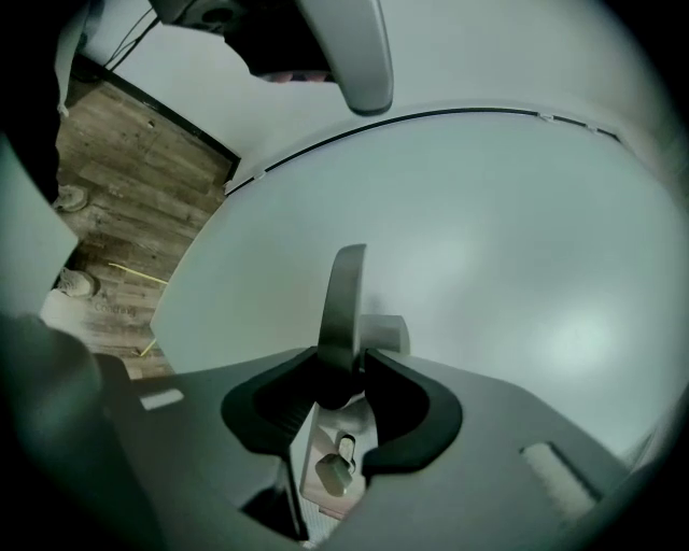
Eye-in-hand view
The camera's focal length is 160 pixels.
How far is the surface at (218,301) from the surface at (391,273) (centimeters)? Just the number.
69.8
How far apart are the surface at (212,258) and the surface at (209,206) in real space, point to point (centimeters)? Just the number.
37.2
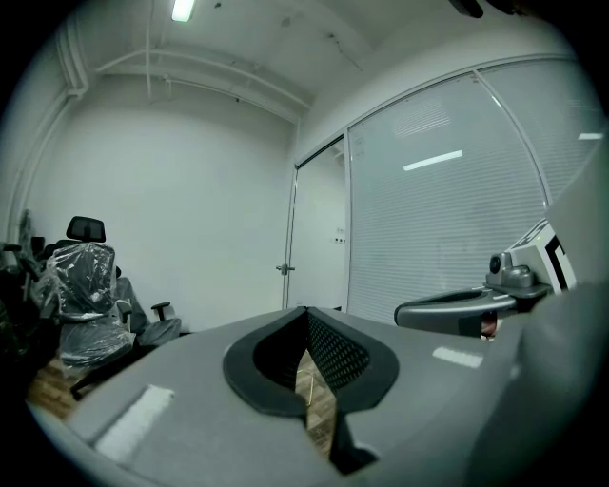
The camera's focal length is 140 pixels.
How far is the surface at (194,312) from the door at (319,238) (centimeters)? Just the number.
153.0
How far apart are the surface at (326,251) and the surface at (314,117) in real space, point to point (centimeters)? Just the number.
175.6
